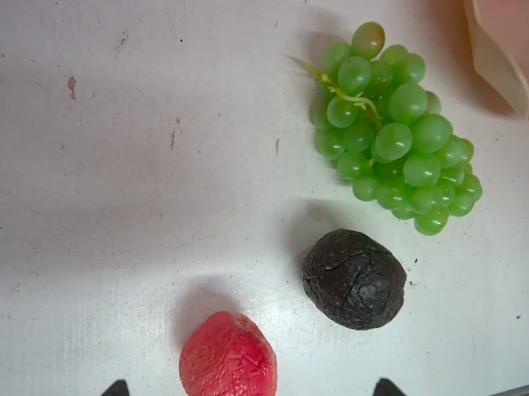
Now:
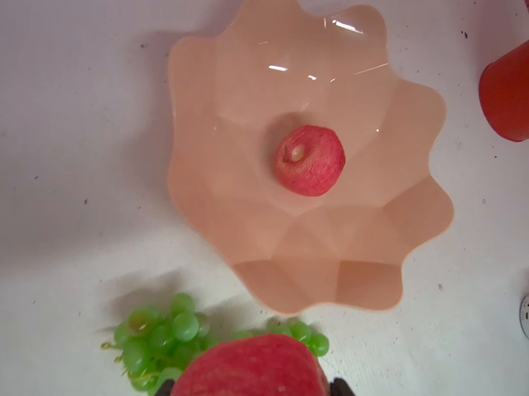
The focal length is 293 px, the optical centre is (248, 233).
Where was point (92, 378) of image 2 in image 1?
[268, 104]
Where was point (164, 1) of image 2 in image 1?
out of view
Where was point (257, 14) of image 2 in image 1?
out of view
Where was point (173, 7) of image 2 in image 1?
out of view
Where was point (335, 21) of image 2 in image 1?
out of view
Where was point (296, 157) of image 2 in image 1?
out of view
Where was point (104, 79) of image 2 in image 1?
out of view
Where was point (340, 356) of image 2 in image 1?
[473, 220]
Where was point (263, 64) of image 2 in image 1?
out of view
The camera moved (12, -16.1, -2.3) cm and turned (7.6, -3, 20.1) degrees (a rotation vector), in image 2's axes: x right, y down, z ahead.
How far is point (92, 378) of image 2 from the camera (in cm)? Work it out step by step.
Same point in image 1: (268, 104)
Lens distortion: small, but non-square pixels can throw off triangulation
Depth by eye ≈ 22.5 cm
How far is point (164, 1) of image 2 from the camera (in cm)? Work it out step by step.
Same point in image 1: out of view, so can't triangulate
Depth by eye ≈ 28.0 cm
